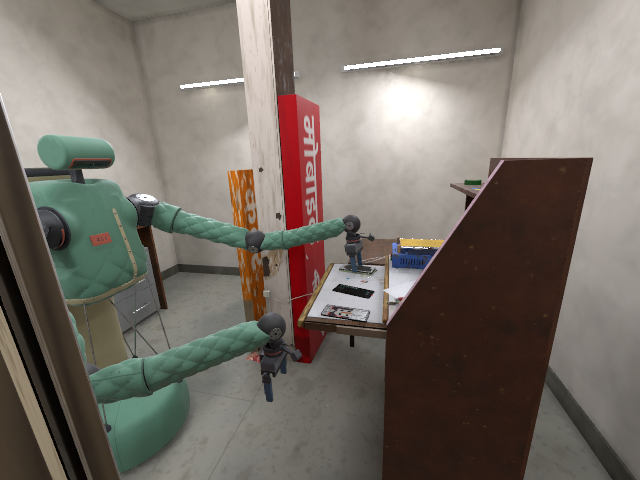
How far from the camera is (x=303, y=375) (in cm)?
168.4

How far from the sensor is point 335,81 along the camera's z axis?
8.031 feet

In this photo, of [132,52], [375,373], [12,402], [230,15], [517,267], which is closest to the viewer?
[12,402]

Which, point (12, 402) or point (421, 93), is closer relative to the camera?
point (12, 402)

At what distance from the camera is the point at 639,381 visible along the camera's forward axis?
39.43 inches

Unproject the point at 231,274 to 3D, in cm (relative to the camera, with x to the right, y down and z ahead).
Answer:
(-102.2, 39.8, 324.3)

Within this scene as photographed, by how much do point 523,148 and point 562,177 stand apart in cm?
162.4

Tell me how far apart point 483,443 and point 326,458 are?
0.666 m

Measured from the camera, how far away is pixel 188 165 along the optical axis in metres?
3.003

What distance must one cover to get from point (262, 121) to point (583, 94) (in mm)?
1553

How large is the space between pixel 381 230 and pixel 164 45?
9.030ft

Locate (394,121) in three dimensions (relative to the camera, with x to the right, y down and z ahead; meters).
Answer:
(0.643, -1.023, 2.425)

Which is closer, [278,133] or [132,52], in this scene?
[278,133]

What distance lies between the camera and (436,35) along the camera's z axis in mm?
2192

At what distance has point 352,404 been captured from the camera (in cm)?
147.2

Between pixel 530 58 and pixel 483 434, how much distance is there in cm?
224.9

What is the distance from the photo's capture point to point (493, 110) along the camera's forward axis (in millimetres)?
2238

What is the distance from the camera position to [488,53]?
2115mm

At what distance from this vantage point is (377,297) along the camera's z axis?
1.083 m

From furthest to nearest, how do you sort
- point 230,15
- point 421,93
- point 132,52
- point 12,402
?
1. point 132,52
2. point 230,15
3. point 421,93
4. point 12,402

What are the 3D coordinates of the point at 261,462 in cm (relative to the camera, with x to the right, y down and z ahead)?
(-25.1, 95.4, 120.4)

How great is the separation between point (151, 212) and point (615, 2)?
2180mm
